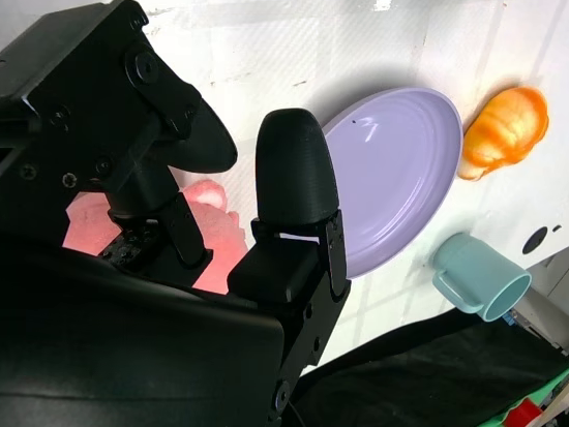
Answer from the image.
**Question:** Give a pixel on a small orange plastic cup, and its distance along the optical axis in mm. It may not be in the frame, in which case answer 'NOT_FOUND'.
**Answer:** NOT_FOUND

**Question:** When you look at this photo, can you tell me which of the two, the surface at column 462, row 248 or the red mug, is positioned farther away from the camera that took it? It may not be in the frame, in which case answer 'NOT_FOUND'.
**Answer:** NOT_FOUND

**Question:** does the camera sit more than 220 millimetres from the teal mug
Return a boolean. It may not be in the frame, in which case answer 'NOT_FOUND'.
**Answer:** true

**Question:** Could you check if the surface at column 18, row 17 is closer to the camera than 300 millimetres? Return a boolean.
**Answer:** true

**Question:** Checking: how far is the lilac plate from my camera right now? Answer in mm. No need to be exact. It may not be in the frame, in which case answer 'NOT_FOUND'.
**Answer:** 391

